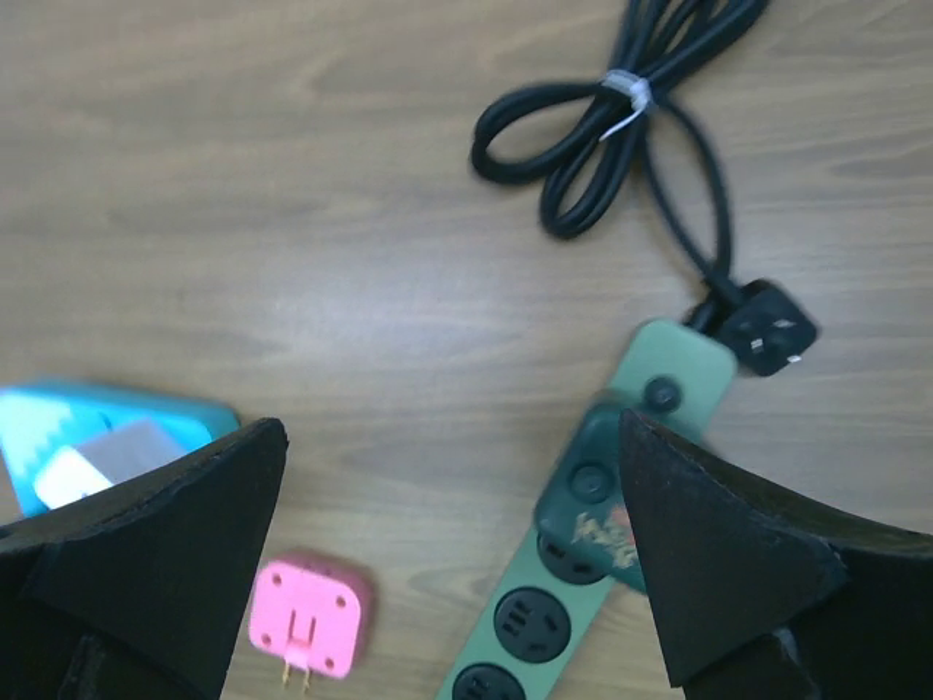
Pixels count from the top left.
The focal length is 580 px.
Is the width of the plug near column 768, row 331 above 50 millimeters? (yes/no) No
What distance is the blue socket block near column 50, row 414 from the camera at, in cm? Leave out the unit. 31.6
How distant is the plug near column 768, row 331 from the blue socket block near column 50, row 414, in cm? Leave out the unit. 37.1
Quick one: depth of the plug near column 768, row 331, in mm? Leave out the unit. 247
